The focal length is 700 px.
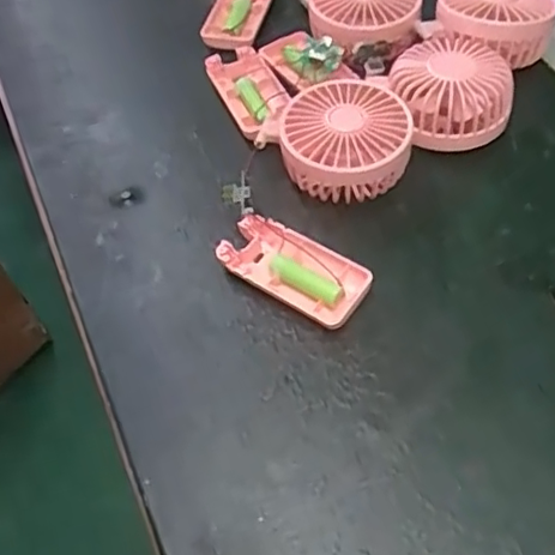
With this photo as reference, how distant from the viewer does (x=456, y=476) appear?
14.35 inches

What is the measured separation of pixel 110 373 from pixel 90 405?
2.744 ft

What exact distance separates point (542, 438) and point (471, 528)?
0.210ft

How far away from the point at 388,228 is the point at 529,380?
0.134 m

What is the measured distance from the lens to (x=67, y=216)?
0.489 m

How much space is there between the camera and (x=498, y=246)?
446mm

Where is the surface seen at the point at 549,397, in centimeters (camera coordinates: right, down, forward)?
(15.0, 6.6, 38.6)

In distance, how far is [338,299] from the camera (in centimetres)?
42.4

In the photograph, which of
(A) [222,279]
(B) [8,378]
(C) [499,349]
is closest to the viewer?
(C) [499,349]

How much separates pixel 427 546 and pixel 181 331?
18.6cm

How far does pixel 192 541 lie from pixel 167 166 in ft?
0.872

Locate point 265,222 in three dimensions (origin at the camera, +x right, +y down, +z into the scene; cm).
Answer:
(-0.8, -3.6, 45.2)

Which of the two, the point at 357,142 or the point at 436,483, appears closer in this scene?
the point at 436,483

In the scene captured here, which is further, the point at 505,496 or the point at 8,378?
the point at 8,378

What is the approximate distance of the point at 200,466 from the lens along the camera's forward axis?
382 mm

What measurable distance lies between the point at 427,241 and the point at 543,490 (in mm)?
166

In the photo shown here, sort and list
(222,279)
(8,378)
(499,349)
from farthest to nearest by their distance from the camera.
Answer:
(8,378) → (222,279) → (499,349)

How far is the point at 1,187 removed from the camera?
5.345 feet

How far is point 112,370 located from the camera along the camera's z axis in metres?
0.418

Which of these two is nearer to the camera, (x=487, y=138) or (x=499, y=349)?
(x=499, y=349)

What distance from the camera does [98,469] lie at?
1158 mm

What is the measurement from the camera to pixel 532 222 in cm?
45.7

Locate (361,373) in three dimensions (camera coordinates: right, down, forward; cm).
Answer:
(4.8, 5.5, 40.5)
